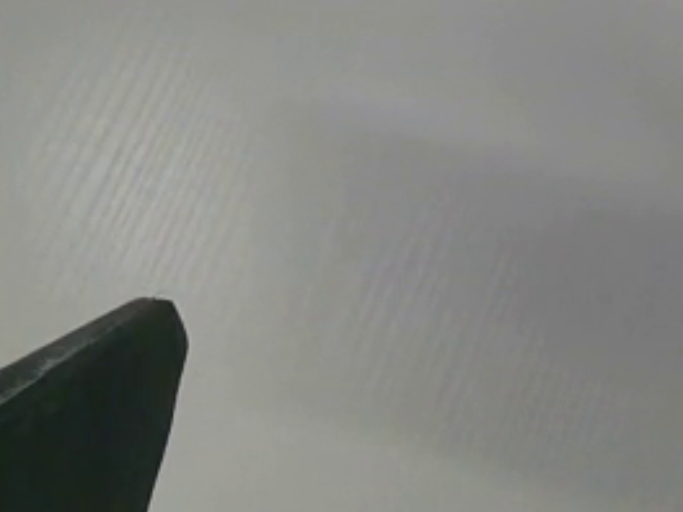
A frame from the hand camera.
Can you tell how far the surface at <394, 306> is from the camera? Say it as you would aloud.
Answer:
Twelve inches
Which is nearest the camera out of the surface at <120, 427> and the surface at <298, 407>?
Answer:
The surface at <120, 427>
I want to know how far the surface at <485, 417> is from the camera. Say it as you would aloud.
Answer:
Twelve inches
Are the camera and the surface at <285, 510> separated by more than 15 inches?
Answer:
No
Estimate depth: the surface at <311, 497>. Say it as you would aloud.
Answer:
Twelve inches
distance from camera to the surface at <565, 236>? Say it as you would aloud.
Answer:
Thirteen inches
